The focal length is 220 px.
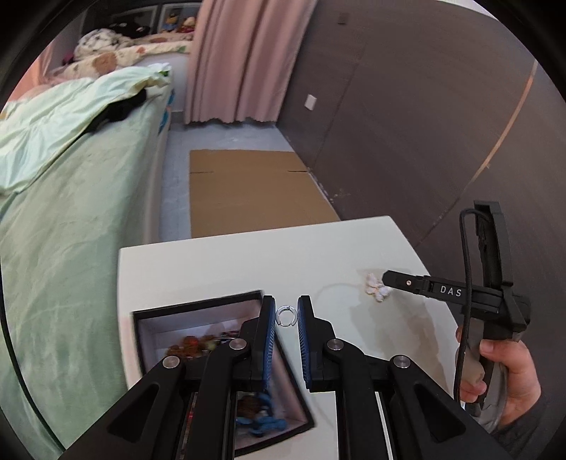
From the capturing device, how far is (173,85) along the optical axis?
0.93m

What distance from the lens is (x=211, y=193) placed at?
0.93 meters

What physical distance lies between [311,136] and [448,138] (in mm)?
836

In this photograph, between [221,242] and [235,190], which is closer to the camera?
[221,242]

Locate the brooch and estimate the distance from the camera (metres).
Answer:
(377, 288), 0.269 metres

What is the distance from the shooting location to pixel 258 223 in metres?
0.90

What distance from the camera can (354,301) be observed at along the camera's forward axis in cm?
25.3

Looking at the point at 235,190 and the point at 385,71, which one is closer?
the point at 385,71

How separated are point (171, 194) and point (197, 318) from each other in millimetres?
881

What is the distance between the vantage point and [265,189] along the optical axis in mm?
1044

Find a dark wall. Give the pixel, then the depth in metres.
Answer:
(424,124), 0.542 metres

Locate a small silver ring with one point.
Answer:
(286, 316)

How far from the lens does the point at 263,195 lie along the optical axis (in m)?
1.01

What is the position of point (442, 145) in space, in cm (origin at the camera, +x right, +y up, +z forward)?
(50.3, 32.2, 50.7)

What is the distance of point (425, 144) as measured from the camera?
563 millimetres

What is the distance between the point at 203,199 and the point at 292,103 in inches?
38.50

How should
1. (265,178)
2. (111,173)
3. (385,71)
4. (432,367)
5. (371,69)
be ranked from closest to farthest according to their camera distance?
(432,367)
(111,173)
(385,71)
(371,69)
(265,178)

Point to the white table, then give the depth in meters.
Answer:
[318, 255], 0.283 meters

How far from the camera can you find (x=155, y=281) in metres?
0.20

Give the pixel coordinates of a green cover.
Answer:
(71,212)

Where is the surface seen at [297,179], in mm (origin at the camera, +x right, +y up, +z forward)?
(70, 371, 1168)

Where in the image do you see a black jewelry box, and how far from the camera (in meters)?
(198, 318), 0.166 meters

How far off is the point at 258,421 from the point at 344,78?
1.24m
